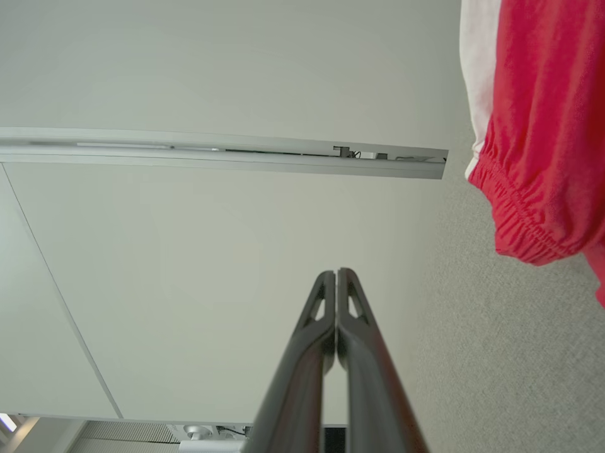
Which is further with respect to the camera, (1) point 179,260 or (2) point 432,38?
(1) point 179,260

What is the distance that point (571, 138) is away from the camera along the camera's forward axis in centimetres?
9.5

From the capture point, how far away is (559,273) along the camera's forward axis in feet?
0.525

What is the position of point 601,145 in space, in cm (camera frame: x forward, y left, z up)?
(9.3, -9.9, 2.8)

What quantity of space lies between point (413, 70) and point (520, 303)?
0.544m

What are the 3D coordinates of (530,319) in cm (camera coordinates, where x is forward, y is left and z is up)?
(18.0, -14.6, -5.9)

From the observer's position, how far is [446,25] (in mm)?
560

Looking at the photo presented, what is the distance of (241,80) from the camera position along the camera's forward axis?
2.112 feet

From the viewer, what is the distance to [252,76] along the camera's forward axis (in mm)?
638

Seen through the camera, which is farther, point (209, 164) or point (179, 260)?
point (179, 260)

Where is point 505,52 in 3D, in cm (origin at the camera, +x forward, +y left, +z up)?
(12.5, -8.5, 7.3)

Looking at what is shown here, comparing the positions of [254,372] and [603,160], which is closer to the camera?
[603,160]

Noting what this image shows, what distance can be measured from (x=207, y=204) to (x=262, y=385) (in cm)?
65.0

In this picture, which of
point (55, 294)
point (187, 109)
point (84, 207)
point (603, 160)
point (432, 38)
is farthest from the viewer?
point (55, 294)

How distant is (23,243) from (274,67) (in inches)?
31.08

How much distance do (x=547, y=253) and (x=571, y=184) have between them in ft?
0.109

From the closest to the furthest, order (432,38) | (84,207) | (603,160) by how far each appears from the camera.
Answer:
(603,160)
(432,38)
(84,207)

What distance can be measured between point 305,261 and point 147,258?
1.362ft

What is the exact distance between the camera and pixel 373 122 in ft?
2.137

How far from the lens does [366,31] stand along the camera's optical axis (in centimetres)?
58.1

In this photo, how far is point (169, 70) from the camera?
2.135 feet

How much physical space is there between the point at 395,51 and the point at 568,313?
57.9 centimetres

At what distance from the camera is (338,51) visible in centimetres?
60.1
